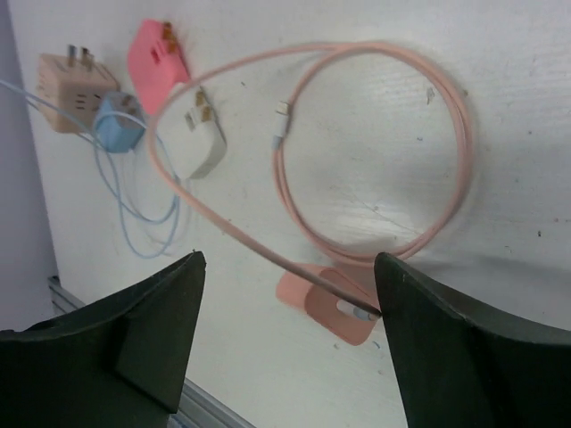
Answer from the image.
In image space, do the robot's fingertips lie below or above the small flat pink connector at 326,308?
above
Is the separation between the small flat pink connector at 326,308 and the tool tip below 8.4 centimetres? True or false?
true
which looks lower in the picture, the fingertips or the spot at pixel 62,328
the spot at pixel 62,328
